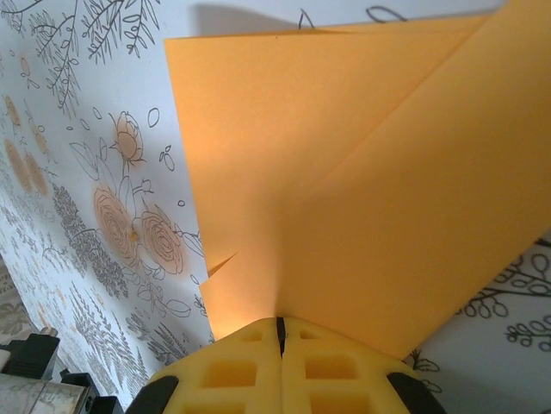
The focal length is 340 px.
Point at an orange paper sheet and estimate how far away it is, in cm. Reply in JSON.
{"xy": [368, 161], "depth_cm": 5.9}
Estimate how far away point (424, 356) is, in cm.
6.7
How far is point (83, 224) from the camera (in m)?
0.18
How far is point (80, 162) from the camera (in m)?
0.15
